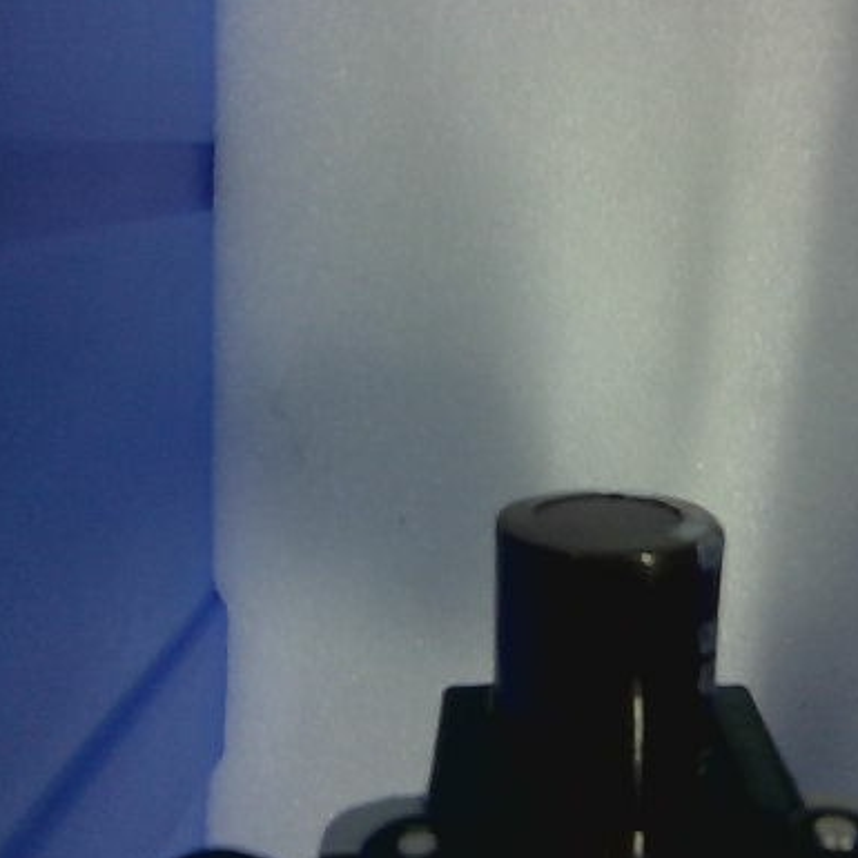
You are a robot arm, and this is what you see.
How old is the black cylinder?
Can't tell from the photo.

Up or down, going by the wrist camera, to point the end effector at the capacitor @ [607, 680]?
up

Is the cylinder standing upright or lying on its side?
It appears upright, with its flat round end at the top.

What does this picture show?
A shiny black cylinder rises from a dark mount at the bottom, in front of a pale grey surface with a blue area along the left side.

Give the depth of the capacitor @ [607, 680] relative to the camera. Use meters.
0.120 m

